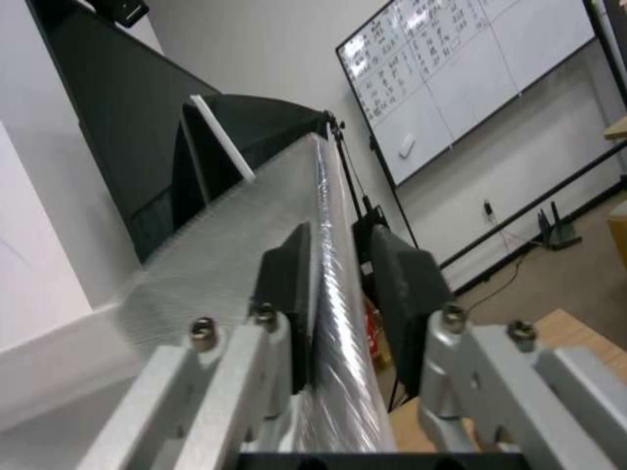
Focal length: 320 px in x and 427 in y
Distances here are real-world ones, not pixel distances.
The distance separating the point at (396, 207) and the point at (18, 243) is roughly 2.32 m.
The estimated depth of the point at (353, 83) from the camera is 2.28 m.
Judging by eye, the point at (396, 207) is 2.61 m from the camera.
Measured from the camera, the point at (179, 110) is 1.02 m away.
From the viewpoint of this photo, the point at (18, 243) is 0.75 m away.
